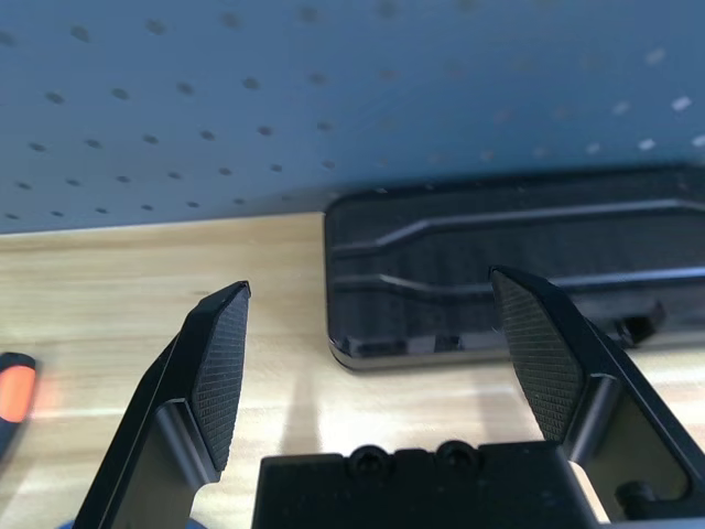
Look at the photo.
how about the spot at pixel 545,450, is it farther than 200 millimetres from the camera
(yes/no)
no
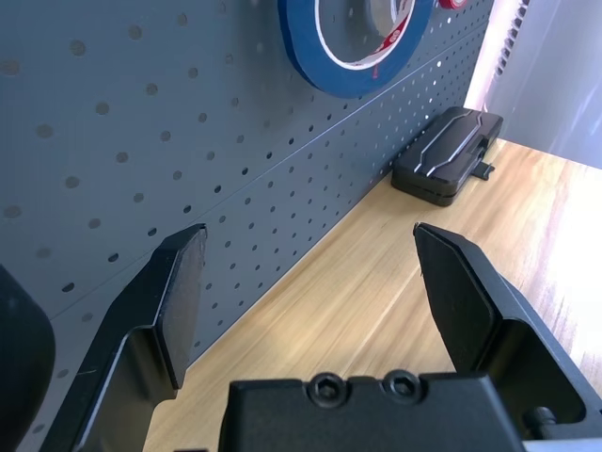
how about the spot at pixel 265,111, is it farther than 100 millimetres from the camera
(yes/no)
yes
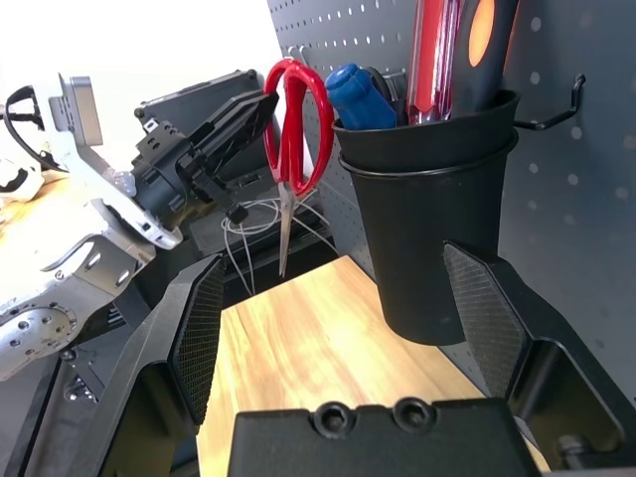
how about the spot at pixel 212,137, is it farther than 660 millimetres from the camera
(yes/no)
no
